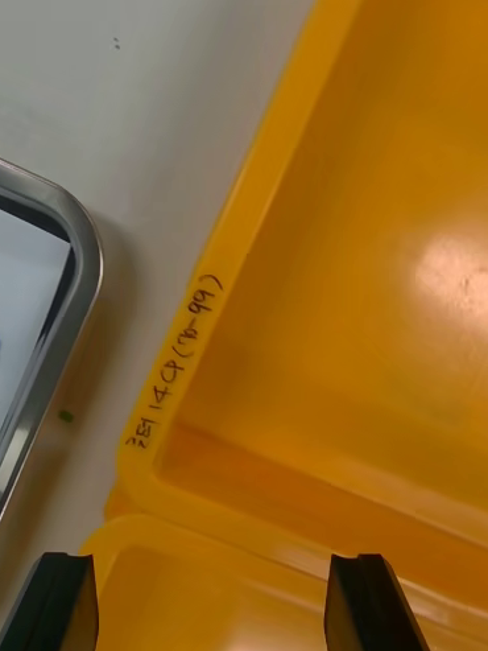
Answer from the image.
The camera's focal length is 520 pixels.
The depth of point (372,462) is 29.8 centimeters.
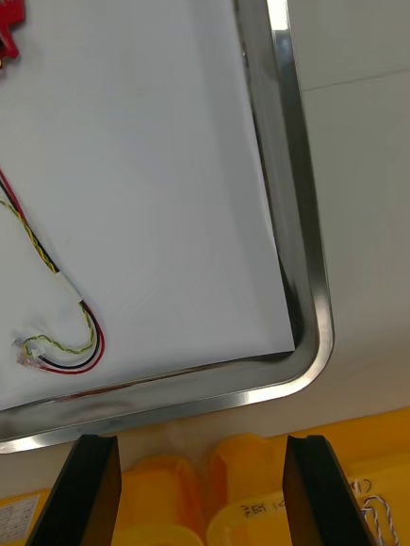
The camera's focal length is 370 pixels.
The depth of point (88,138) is 22.2 centimeters.
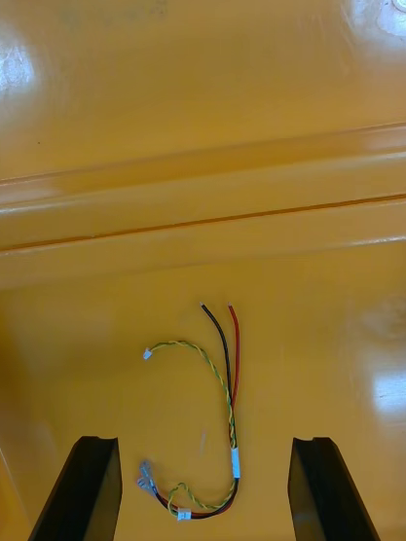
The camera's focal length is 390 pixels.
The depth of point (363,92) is 17.3 centimeters.
